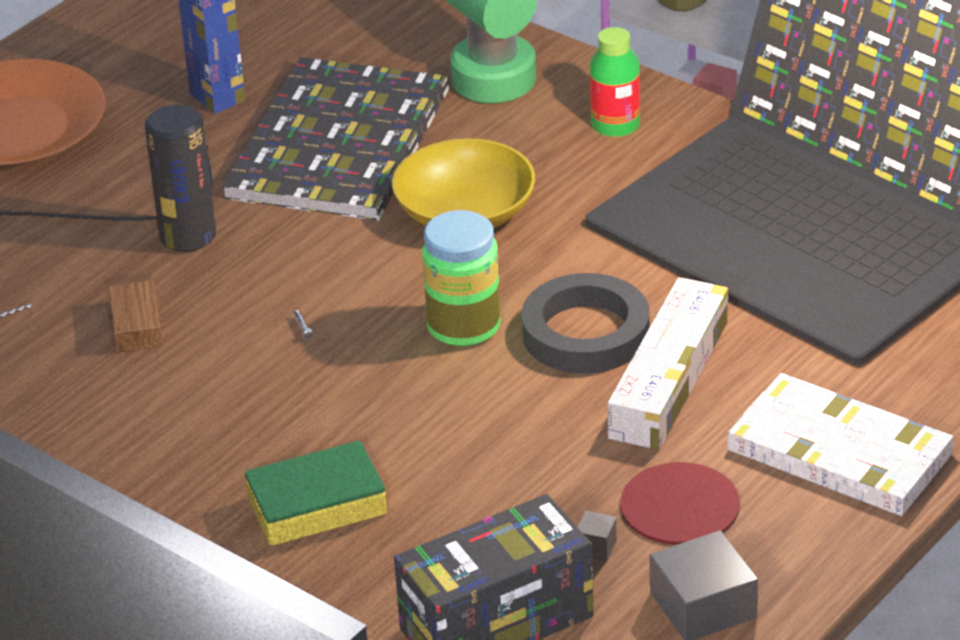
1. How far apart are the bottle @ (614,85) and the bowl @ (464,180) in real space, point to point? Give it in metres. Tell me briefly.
The real-world distance between the bottle @ (614,85) and the bowl @ (464,180) is approximately 0.17 m.
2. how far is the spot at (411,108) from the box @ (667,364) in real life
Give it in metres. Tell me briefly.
The vector from the box @ (667,364) to the spot at (411,108) has a length of 0.50 m.
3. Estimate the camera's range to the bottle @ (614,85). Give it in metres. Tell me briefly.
The z-distance from the camera to the bottle @ (614,85) is 2.85 m.
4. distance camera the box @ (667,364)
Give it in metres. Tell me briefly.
From the lens, the box @ (667,364) is about 2.55 m away.
